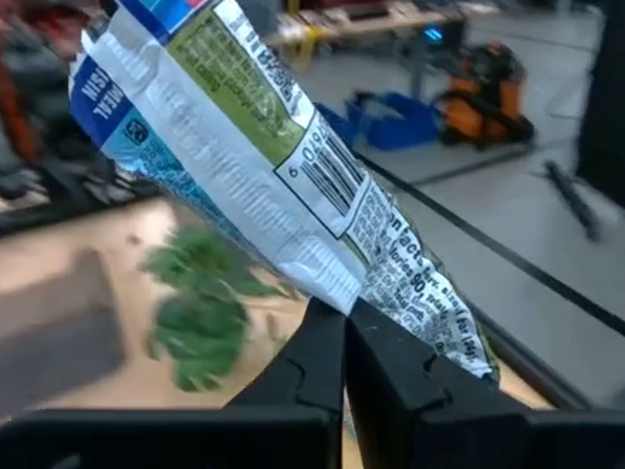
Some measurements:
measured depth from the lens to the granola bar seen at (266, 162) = 9 centimeters
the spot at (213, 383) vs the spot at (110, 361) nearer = the spot at (213, 383)
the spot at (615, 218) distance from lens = 216 centimeters
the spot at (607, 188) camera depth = 227 centimeters
